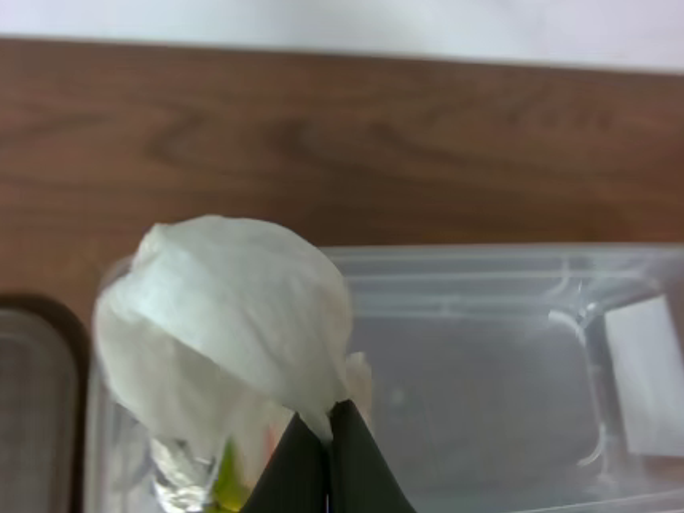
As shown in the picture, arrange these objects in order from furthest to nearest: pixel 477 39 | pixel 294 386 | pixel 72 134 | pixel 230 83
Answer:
pixel 477 39 > pixel 230 83 > pixel 72 134 > pixel 294 386

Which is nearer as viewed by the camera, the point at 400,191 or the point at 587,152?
the point at 400,191

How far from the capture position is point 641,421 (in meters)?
0.328

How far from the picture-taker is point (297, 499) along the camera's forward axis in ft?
0.200

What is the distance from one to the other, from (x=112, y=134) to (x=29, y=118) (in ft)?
0.188

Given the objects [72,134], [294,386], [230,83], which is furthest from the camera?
[230,83]

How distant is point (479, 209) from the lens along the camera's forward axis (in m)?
0.393

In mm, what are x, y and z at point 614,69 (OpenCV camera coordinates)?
(242, -167, 470)

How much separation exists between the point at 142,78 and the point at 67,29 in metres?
0.064

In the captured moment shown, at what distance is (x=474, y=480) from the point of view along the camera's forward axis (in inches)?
12.74

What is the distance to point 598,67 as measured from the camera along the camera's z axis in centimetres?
46.7

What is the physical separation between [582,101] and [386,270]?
0.243 metres

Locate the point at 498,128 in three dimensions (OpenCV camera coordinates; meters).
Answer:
(0.125, -0.103, 0.422)

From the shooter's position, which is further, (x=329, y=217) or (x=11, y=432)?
(x=329, y=217)

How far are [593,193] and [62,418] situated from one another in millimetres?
408

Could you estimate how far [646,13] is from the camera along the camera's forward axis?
1.351ft

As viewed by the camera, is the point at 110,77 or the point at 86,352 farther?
the point at 110,77

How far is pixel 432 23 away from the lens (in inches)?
15.75

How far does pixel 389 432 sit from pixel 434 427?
0.096ft

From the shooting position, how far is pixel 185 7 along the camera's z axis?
35.9cm

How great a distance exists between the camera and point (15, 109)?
347 millimetres

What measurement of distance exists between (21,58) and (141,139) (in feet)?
0.358

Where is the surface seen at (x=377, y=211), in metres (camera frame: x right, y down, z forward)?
(0.025, -0.033, 0.375)
